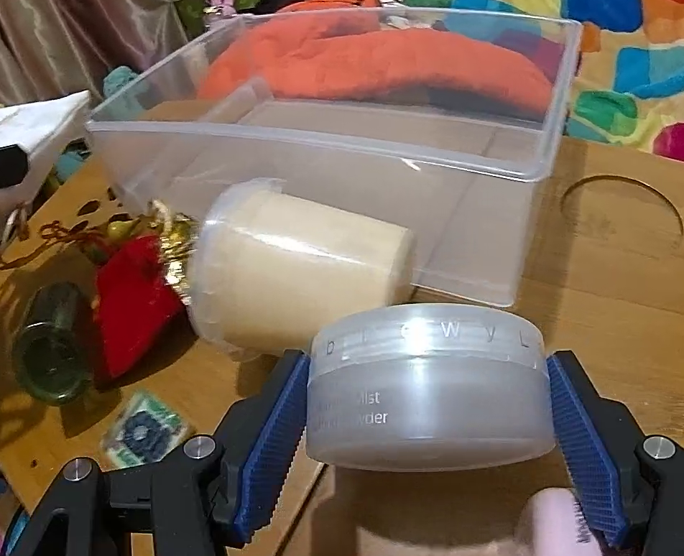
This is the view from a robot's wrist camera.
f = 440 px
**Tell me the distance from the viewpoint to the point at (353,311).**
13.1 centimetres.

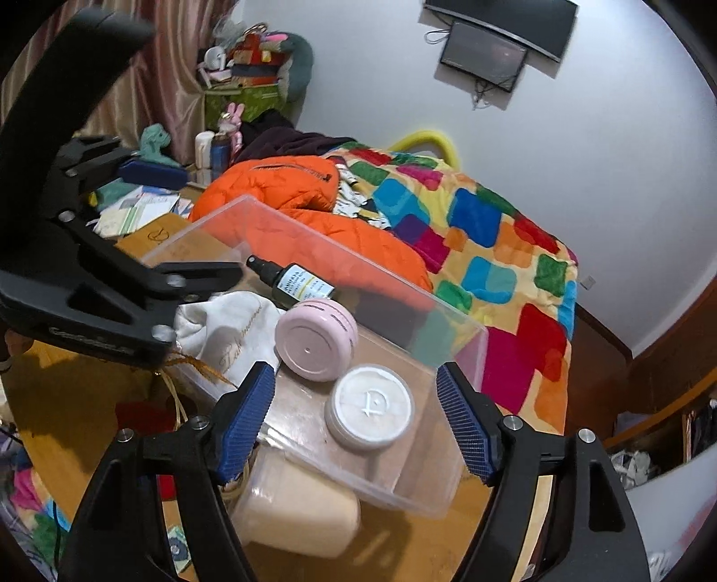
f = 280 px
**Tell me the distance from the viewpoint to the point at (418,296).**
22.6 centimetres.

